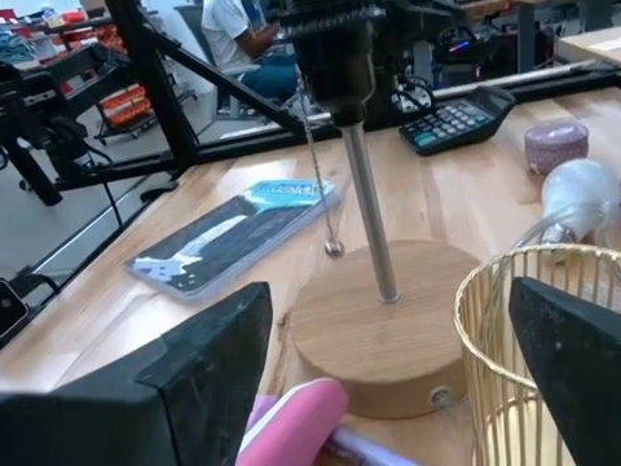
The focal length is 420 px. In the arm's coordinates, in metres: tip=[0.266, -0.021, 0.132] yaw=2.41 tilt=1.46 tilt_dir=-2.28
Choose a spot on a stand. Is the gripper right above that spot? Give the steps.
Stand: pixel (382, 322)
Spot straight below the gripper: below the image
Gap right in the image ≈ -0.013 m
Gap up in the image ≈ 0.118 m
Image right, in the arm's axes = (cos(yaw), sin(yaw)) = (cos(2.41), sin(2.41)) = (-0.744, 0.668)
Image up, in the arm's axes = (-sin(yaw), cos(yaw)) = (-0.668, -0.744)
Move = gap right × image right + gap up × image up = -0.013 × (-0.744, 0.668) + 0.118 × (-0.668, -0.744) = (-0.069, -0.096) m
Target = tip + move = (0.266, -0.021) + (-0.069, -0.096) = (0.197, -0.117) m
Length of the move = √((-0.069)² + (-0.096)²) = 0.118 m
Lined up (within 0.02 m)? 0.118 ≥ 0.02, so no
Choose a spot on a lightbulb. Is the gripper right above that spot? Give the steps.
Lightbulb: pixel (584, 194)
Spot straight below the gripper: below the image
Gap right in the image ≈ 0.149 m
Gap up in the image ≈ 0.204 m
Image right, in the arm's axes = (cos(yaw), sin(yaw)) = (cos(2.41), sin(2.41)) = (-0.744, 0.668)
Image up, in the arm's axes = (-sin(yaw), cos(yaw)) = (-0.668, -0.744)
Move = gap right × image right + gap up × image up = 0.149 × (-0.744, 0.668) + 0.204 × (-0.668, -0.744) = (-0.247, -0.052) m
Target = tip + move = (0.266, -0.021) + (-0.247, -0.052) = (0.019, -0.073) m
Length of the move = √((-0.247)² + (-0.052)²) = 0.252 m
Lined up (within 0.02 m)? 0.252 ≥ 0.02, so no
